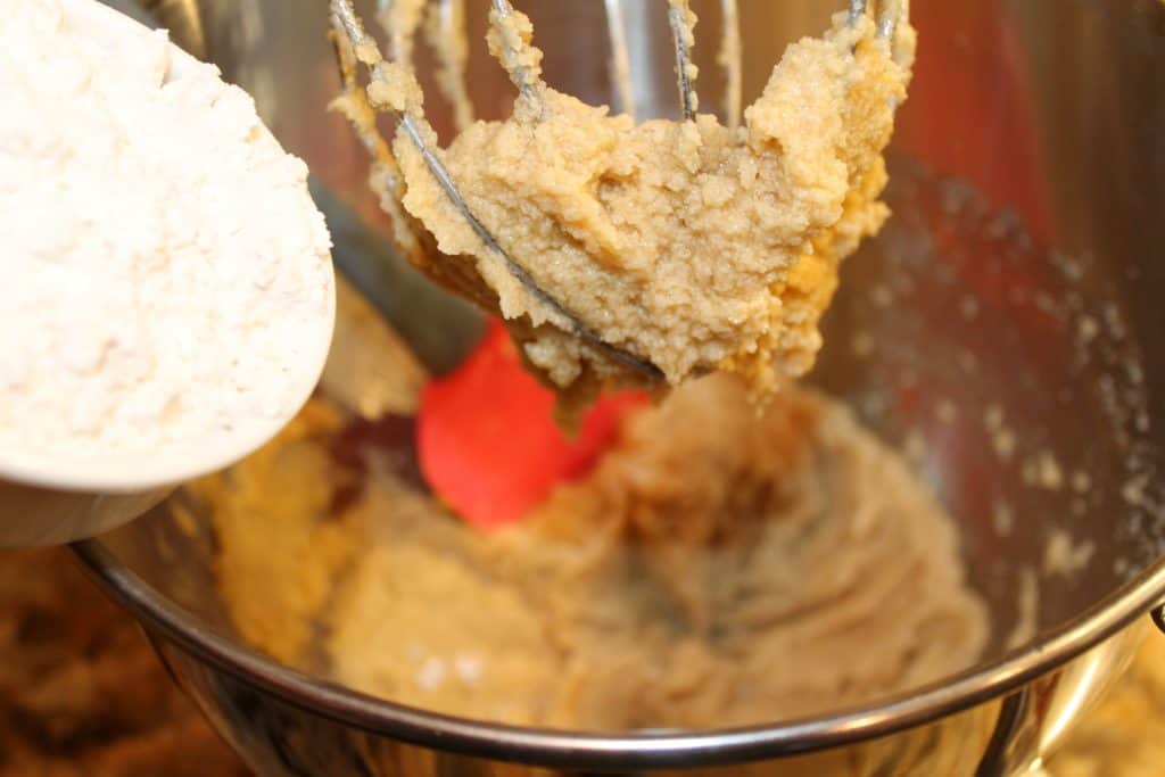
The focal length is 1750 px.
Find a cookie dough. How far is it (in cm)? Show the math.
Location: (613, 573)
Edge pixels: (223, 573), (963, 573)
Size in pixels = 963 - 223 = 740 px
True size ≈ 15.5 cm
Distance from the camera = focal length * true size / size in pixels = 1750 * 15.5 / 740 = 36.7 cm
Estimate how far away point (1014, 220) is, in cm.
34.7
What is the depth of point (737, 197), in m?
0.264
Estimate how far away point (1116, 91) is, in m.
0.311
